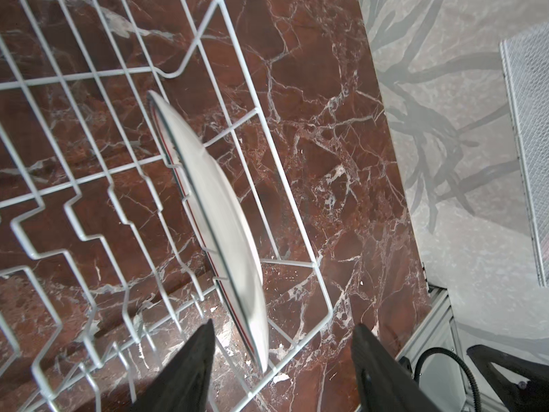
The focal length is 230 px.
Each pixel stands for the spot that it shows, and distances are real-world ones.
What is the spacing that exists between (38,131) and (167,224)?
0.133 metres

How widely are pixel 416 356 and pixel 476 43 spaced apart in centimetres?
58.8

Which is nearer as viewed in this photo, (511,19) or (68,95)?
(68,95)

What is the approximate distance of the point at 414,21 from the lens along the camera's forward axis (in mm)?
453

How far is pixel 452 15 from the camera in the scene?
1.327ft

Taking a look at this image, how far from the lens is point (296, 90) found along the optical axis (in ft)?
1.199

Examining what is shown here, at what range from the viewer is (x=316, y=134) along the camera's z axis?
38.4 centimetres

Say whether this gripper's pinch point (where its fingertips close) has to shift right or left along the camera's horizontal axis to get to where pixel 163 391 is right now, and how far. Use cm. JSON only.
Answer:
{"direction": "left", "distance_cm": 3.2}

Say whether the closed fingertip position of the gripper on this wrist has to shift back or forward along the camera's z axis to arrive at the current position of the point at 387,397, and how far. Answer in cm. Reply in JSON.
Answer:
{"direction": "back", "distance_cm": 3.2}

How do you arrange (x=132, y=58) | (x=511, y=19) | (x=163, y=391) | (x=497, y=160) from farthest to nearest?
(x=497, y=160) > (x=511, y=19) > (x=132, y=58) > (x=163, y=391)

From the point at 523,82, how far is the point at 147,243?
506 mm

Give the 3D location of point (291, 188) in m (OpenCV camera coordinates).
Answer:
(0.027, -0.025, 0.353)

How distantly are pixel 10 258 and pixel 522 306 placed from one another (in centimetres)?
79.8

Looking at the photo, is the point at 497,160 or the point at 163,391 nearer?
the point at 163,391

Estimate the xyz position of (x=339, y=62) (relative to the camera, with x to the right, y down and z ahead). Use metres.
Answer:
(0.120, -0.245, 0.417)

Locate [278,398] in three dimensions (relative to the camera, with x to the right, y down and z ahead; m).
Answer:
(0.007, 0.255, 0.329)

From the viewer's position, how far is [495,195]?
1.433 feet

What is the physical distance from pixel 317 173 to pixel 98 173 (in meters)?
0.286

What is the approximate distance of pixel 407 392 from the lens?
0.194ft

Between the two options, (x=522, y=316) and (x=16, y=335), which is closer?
(x=16, y=335)

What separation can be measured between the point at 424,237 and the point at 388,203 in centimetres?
20.0

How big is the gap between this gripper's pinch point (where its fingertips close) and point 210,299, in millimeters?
216

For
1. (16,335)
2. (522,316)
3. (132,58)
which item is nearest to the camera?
(16,335)

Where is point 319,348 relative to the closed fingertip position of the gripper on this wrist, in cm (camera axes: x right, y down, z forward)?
(7.1, 16.3, 27.5)

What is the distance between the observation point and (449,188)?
49.9 cm

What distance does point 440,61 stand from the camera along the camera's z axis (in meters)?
0.440

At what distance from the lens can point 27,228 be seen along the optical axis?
0.692 feet
